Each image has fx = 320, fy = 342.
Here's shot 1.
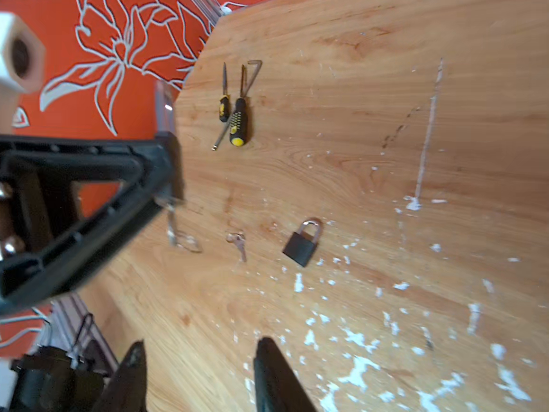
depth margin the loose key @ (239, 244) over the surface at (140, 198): 33.1 cm
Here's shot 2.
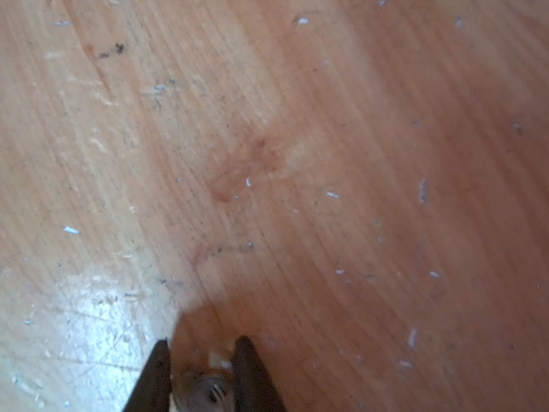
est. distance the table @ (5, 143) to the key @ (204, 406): 10.7 cm
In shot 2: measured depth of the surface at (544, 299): 11.1 cm
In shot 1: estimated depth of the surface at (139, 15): 66.4 cm
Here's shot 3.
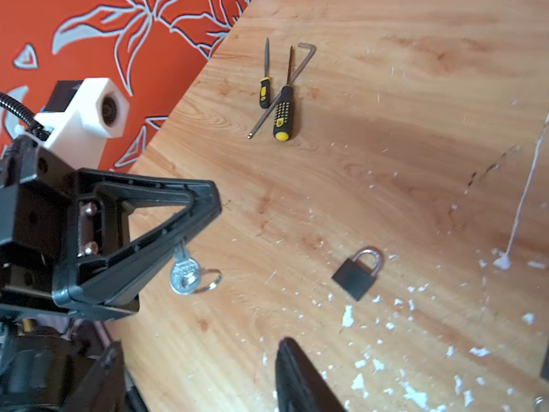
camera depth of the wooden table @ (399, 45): 48.3 cm
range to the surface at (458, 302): 33.9 cm
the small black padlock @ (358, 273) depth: 36.7 cm
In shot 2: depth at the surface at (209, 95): 10.1 cm
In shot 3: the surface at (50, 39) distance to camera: 46.4 cm
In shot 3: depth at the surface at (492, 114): 39.7 cm
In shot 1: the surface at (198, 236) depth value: 50.2 cm
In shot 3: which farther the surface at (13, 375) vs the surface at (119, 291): the surface at (13, 375)
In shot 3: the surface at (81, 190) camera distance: 15.2 cm
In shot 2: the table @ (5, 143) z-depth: 9.5 cm
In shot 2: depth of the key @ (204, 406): 10.3 cm
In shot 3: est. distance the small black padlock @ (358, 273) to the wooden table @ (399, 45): 31.3 cm
